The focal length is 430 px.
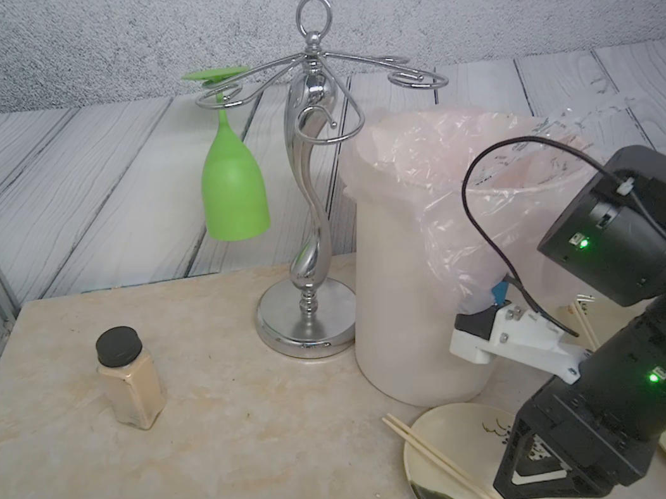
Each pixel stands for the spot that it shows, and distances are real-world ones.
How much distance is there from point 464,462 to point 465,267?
201 mm

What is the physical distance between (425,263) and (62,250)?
0.509 metres

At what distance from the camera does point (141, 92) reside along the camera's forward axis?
53.8cm

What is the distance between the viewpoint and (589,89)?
0.732 m

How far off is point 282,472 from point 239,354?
162 millimetres

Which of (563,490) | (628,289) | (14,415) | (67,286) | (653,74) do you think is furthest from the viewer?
(653,74)

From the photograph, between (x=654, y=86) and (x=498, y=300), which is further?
(x=654, y=86)

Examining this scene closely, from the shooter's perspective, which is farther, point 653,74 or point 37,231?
point 653,74

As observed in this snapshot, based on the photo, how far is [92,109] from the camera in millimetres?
514

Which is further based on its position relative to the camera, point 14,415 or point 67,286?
point 67,286

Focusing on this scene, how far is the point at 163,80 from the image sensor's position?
54.2 centimetres

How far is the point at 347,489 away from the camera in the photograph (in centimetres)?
37.9

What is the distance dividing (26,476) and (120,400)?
0.375 ft

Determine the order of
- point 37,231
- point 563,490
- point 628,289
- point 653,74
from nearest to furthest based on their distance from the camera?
point 628,289 < point 563,490 < point 37,231 < point 653,74

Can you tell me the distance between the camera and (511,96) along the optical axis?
0.702m

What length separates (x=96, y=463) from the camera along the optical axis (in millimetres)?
371

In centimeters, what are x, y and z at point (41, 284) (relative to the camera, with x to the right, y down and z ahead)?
(-43.4, 4.8, 56.9)

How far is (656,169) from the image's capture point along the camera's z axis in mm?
259

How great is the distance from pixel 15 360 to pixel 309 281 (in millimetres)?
389

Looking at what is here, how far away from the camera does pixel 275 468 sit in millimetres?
389

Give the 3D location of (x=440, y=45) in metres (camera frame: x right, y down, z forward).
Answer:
(0.135, -0.248, 0.636)

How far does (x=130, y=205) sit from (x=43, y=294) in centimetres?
18.9

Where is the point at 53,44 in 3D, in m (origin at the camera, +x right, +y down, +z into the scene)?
(-0.322, -0.218, 0.474)
